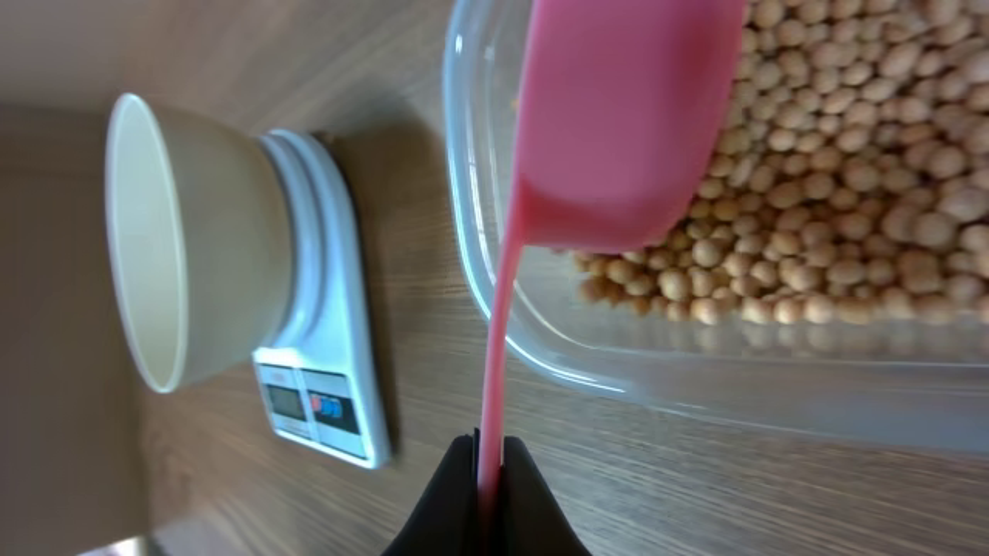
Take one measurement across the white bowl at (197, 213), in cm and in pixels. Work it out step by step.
Physical span ≈ 13.8 cm
Opposite edges: (188, 113), (213, 375)
Span in pixels = √((213 - 188)² + (375 - 113)²) = 263 px
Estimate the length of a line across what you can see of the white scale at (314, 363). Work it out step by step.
Physical span ≈ 21.3 cm
Opposite edges: (281, 130), (328, 453)
Span in pixels = √((328 - 281)² + (453 - 130)²) = 326 px
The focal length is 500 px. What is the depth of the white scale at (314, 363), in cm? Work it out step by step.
Distance = focal length · physical span / span in pixels = 500 · 21.3 / 326 = 32.7 cm
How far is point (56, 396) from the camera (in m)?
0.855
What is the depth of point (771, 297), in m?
0.116
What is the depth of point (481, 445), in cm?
7.8
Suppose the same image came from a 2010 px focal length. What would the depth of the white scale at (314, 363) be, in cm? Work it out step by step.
Distance = focal length · physical span / span in pixels = 2010 · 21.3 / 326 = 131.3 cm
